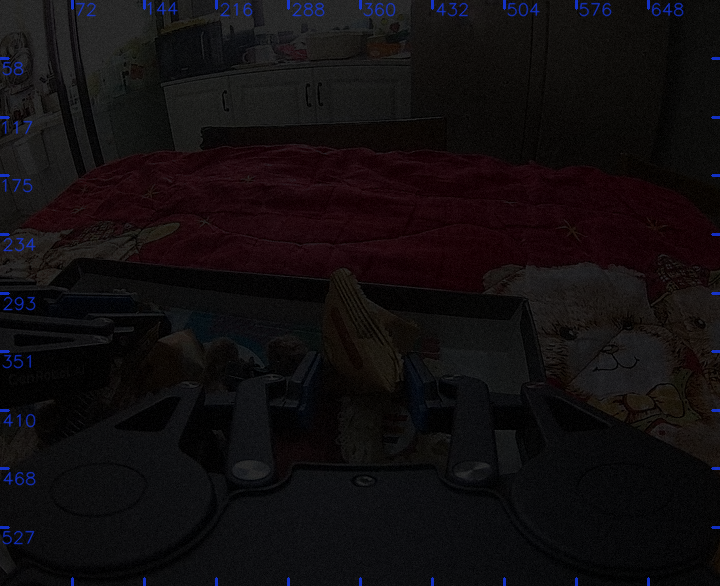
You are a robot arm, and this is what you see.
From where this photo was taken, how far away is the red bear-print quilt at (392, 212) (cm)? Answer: about 33.6 cm
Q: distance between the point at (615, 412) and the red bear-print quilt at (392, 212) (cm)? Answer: about 24.7 cm
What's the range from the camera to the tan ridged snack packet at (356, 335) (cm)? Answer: about 13.7 cm
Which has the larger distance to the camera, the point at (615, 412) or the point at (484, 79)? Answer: the point at (484, 79)
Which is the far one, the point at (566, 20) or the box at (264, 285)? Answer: the point at (566, 20)
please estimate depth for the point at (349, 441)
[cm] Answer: about 14.9 cm
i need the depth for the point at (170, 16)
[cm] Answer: about 159.9 cm
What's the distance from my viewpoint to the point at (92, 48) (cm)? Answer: about 123.0 cm
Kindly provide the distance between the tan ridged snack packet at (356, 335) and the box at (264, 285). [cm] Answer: about 9.8 cm
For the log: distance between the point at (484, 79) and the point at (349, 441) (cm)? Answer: about 122.8 cm
